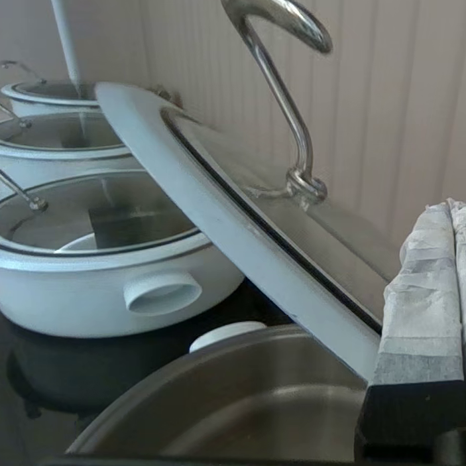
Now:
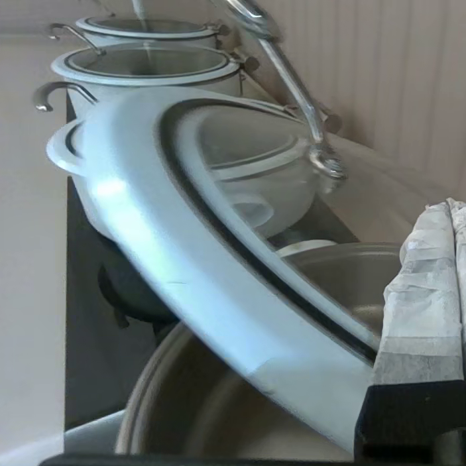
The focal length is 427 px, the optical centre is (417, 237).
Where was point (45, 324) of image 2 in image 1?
out of view
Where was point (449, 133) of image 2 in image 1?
[375, 208]
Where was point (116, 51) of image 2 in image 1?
[46, 121]
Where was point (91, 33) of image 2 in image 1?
[19, 100]
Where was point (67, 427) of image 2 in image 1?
out of view
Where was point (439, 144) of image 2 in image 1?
[368, 218]
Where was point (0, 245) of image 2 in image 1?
out of view
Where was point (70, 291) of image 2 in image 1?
out of view
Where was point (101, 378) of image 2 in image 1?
out of view
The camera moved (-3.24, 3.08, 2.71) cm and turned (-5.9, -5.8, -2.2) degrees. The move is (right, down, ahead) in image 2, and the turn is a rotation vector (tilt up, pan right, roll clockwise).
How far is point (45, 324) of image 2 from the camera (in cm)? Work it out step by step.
Match in image 1: out of view, so can't triangulate
Depth by eye ≈ 42.5 cm
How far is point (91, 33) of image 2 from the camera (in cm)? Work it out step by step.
Match in image 1: (19, 100)
Lens distortion: too large to triangulate
Depth by eye ≈ 92.5 cm
